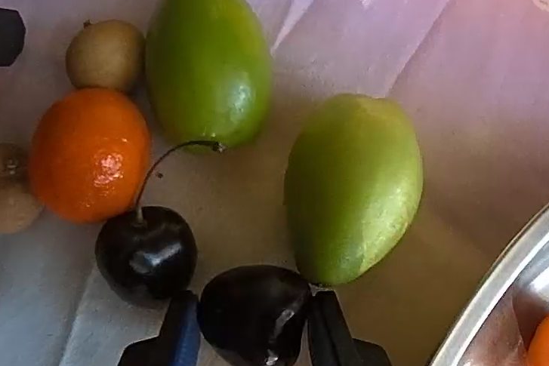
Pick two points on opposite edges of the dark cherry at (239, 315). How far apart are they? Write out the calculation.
Actual size ~ 2.7 cm
Endpoints: (198, 306), (303, 329)
Size in pixels = sqrt((303 - 198)**2 + (329 - 306)**2) = 107 px
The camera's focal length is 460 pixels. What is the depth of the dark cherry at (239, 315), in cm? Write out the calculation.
Distance from the camera = focal length * actual size / size in pixels = 460 * 2.7 / 107 = 11.6 cm
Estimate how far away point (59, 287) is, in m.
0.130
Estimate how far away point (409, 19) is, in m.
0.152
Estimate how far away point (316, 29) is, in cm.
14.8
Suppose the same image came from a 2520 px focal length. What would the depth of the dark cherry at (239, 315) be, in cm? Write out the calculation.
Distance from the camera = focal length * actual size / size in pixels = 2520 * 2.7 / 107 = 63.6 cm
